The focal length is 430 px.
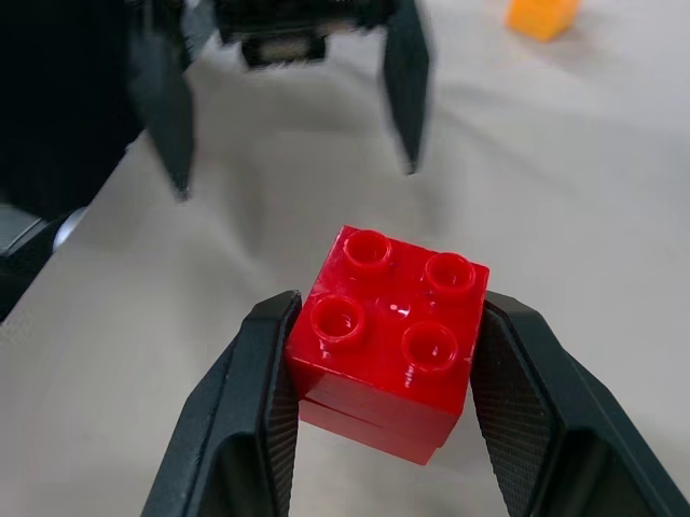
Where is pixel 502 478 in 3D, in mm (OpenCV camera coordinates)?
(29, 39, 74)

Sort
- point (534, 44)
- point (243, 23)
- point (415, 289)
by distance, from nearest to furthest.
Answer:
point (415, 289)
point (243, 23)
point (534, 44)

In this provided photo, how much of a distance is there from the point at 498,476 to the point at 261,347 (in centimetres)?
4.9

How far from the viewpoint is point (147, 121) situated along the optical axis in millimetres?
137

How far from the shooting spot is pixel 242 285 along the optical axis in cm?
17.0

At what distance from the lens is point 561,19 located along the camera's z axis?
258mm

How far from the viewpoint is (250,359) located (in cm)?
6.9

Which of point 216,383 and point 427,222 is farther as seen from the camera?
point 427,222

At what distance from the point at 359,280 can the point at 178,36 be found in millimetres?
127

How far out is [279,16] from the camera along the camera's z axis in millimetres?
160

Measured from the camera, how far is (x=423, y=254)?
88 mm

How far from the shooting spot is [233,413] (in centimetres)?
6.1

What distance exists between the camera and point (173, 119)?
138 millimetres

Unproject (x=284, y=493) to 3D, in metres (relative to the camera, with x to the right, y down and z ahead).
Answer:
(-0.009, 0.039, 0.069)

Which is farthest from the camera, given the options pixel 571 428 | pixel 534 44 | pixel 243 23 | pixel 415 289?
pixel 534 44

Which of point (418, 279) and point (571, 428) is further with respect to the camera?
point (418, 279)

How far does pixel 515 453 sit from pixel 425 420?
0.01 meters

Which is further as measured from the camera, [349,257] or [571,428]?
[349,257]

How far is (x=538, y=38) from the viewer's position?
264 millimetres

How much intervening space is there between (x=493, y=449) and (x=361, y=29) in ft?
0.50

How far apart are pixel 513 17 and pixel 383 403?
11.10 inches

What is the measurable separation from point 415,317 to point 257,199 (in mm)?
132

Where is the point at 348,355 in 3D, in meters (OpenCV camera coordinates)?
(0.002, 0.017, 0.074)
